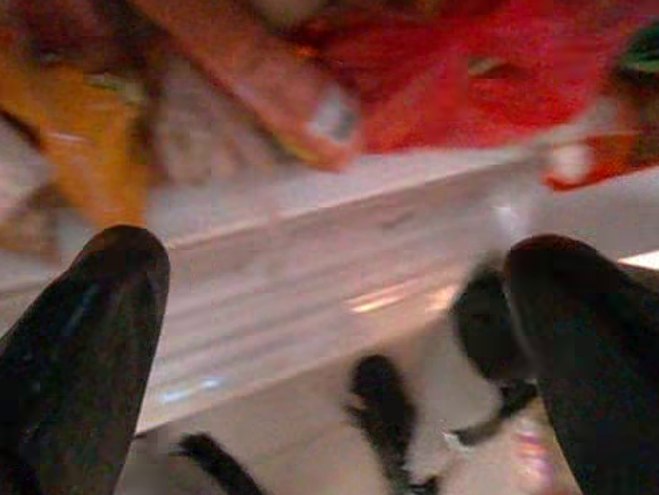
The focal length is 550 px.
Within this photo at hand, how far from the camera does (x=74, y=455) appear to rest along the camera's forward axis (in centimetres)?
6.3

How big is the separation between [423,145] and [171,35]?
15.1 cm

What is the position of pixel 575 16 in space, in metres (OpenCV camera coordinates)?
(0.114, -0.107, 0.254)

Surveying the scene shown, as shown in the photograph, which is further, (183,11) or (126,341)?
(183,11)

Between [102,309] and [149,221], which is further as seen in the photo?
[149,221]

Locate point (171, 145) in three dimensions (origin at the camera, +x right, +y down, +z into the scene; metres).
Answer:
(-0.075, -0.049, 0.255)

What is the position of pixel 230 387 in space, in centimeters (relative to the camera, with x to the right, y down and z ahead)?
(-10.1, 14.2, 55.7)

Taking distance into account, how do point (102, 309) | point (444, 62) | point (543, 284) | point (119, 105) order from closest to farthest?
point (102, 309)
point (543, 284)
point (119, 105)
point (444, 62)

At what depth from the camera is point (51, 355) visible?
62 millimetres

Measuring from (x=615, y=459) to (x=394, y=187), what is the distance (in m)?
0.255

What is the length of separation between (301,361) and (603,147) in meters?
0.362

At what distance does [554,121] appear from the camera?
11.52 inches

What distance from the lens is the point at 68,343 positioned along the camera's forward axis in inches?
2.52

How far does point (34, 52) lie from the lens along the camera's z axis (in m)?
0.217

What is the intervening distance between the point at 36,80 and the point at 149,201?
0.248 feet

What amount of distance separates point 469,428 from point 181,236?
32.1 cm

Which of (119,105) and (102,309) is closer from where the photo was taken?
(102,309)

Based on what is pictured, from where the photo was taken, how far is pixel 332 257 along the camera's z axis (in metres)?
0.618

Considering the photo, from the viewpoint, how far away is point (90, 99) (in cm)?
22.2

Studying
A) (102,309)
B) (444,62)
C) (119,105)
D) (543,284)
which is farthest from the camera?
(444,62)

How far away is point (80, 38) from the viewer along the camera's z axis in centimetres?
23.3

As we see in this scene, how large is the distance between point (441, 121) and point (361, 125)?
0.049m

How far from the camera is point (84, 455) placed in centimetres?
6.6
